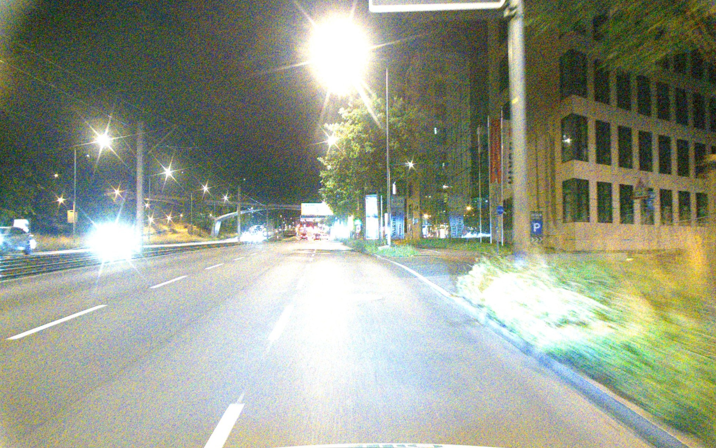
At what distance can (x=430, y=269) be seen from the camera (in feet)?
62.1

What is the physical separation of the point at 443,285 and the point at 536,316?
687 cm

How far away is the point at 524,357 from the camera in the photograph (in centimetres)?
698

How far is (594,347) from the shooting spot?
5856 mm

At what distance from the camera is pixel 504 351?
7287mm

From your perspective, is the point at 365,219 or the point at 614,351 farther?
the point at 365,219

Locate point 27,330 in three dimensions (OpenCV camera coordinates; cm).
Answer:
(-446, 137, 819)

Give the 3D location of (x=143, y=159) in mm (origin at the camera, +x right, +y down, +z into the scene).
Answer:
(-12443, -3543, 35082)

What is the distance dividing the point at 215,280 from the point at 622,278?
10.1 metres

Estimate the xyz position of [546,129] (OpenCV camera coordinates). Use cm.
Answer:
(1169, -553, 3718)

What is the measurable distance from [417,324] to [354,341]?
170cm

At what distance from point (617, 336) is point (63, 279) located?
44.1 feet

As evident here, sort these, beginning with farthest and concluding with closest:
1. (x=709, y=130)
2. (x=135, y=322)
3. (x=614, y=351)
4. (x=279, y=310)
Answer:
(x=709, y=130), (x=279, y=310), (x=135, y=322), (x=614, y=351)

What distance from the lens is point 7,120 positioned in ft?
202

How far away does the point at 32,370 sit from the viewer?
6.11 meters

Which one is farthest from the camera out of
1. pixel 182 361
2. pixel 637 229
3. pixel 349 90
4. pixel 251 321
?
pixel 349 90

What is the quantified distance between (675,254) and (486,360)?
3.00 m

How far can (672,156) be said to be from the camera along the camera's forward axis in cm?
4067

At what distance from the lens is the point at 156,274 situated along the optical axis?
16900mm

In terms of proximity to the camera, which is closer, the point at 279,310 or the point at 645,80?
the point at 279,310

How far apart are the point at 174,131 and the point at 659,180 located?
30894mm

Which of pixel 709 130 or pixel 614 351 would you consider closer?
pixel 614 351

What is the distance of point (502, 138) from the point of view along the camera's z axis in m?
35.9
